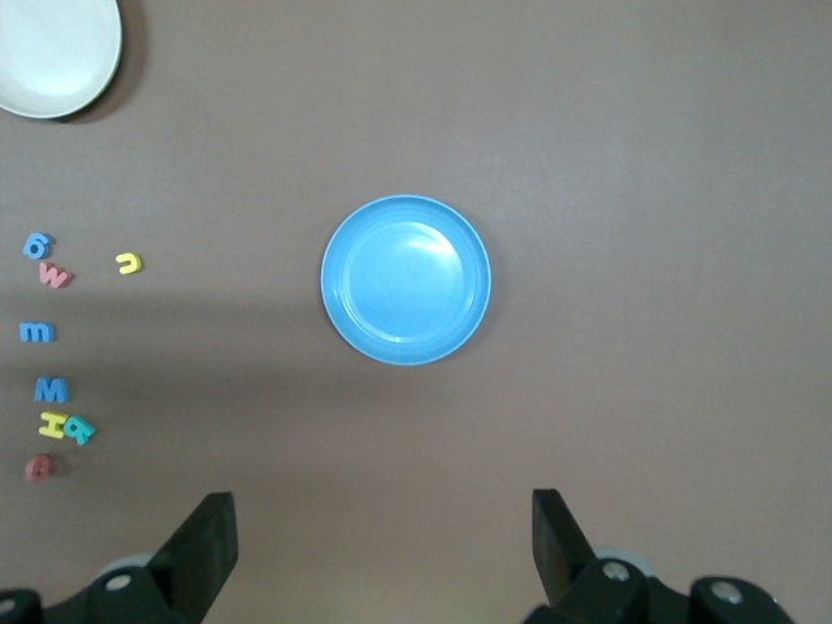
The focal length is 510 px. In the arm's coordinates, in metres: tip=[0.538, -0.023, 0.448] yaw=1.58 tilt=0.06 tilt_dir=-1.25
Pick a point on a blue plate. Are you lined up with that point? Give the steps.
Blue plate: pixel (406, 272)
Spot straight below the gripper: (428, 313)
Gap right in the picture ≈ -0.027 m
Gap up in the picture ≈ 0.049 m
Picture right, in the arm's axes = (cos(yaw), sin(yaw)) = (cos(1.58), sin(1.58)) = (-0.009, 1.000)
Picture up, in the arm's axes = (-sin(yaw), cos(yaw)) = (-1.000, -0.009)
Move = gap right × picture right + gap up × picture up = -0.027 × (-0.009, 1.000) + 0.049 × (-1.000, -0.009) = (-0.049, -0.027) m
Goal = tip + move = (0.538, -0.023) + (-0.049, -0.027) = (0.489, -0.050) m
Length of the move = √((-0.049)² + (-0.027)²) = 0.056 m
Lined up (within 0.02 m)? 0.056 ≥ 0.02, so no
